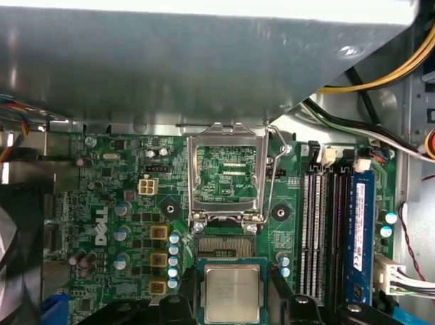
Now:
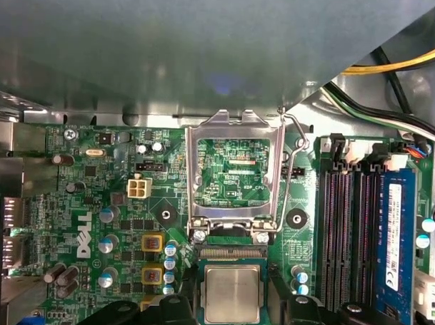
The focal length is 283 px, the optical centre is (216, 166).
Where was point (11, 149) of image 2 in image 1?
[44, 154]
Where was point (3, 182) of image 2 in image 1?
[40, 182]
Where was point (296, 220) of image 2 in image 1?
[280, 214]
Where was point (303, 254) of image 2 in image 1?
[286, 243]
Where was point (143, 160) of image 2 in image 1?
[152, 163]
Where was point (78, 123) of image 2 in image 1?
[96, 131]
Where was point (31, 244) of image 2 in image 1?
[57, 234]
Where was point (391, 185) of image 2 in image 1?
[357, 184]
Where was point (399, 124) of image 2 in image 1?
[367, 133]
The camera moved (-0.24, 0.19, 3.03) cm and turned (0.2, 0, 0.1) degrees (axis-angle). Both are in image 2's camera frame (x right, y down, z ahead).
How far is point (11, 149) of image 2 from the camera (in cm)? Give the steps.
Match in image 1: (44, 154)
Lens distortion: small
With the camera's turn undone = (44, 154) rotated by (-0.2, 0, -0.1) degrees = (44, 155)
Disparity in x = 44 - 11 = 33 px
Pixels from centre = 44 - 216 = -172 px
Depth = (focal length × move right - pixels from centre × move ahead) / disparity = (283 × (-0.24) - (-172) × 3.03) / 33 = (-67.92 - (-521.16)) / 33 = 453.24 / 33 = 13.7 cm
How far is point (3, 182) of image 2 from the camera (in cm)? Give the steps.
Match in image 1: (40, 182)
Lens distortion: small
With the camera's turn undone = (40, 182) rotated by (-0.2, 0, -0.1) degrees = (40, 183)
Disparity in x = 40 - 3 = 37 px
Pixels from centre = 40 - 216 = -176 px
Depth = (focal length × move right - pixels from centre × move ahead) / disparity = (283 × (-0.24) - (-176) × 3.03) / 37 = (-67.92 - (-533.28)) / 37 = 465.36 / 37 = 12.6 cm
